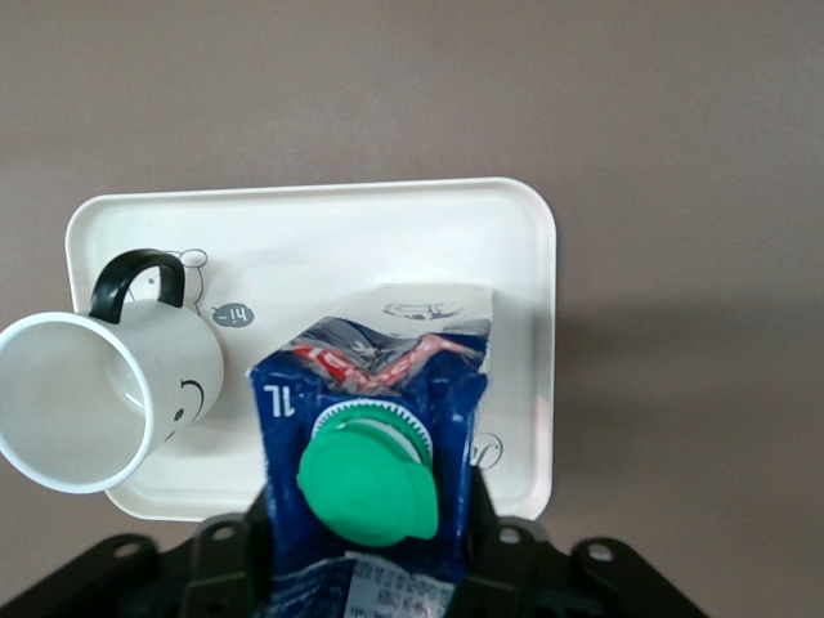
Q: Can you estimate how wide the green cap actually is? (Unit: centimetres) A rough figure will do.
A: 3 centimetres
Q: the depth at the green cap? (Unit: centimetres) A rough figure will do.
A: 11 centimetres
